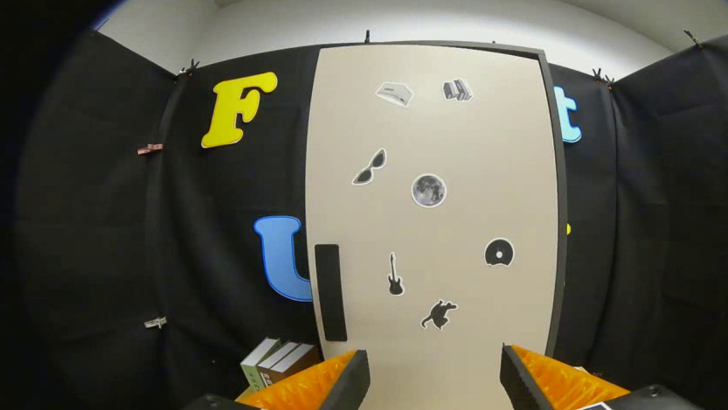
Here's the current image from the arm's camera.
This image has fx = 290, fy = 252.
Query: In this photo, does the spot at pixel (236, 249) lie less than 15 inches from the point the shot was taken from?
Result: No
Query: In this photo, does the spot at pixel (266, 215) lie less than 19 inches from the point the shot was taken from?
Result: No
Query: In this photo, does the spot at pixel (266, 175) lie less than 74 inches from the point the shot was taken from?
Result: Yes
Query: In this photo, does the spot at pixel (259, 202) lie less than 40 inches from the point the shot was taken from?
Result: Yes
